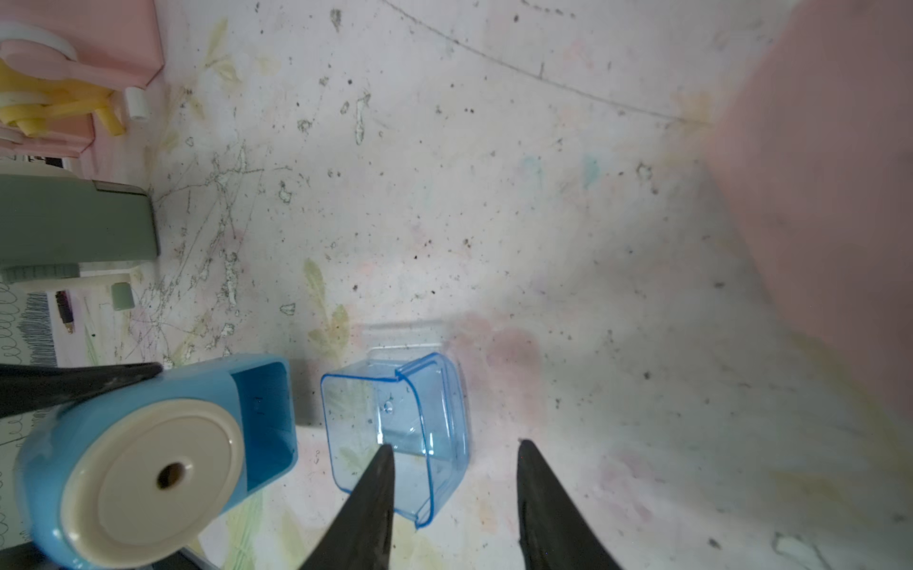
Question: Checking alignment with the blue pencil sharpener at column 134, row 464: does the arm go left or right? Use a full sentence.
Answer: In this image, the blue pencil sharpener at column 134, row 464 sits on the gripper's left.

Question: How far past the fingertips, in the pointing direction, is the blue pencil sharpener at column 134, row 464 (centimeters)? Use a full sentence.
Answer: Along the tool axis, the blue pencil sharpener at column 134, row 464 sits beyond the tool tip by 0.6cm.

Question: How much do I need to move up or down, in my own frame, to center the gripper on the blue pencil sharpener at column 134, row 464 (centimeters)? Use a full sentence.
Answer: To bring the jaws onto the blue pencil sharpener at column 134, row 464 vertically in the wrist view, the gripper should travel 1.1cm down.

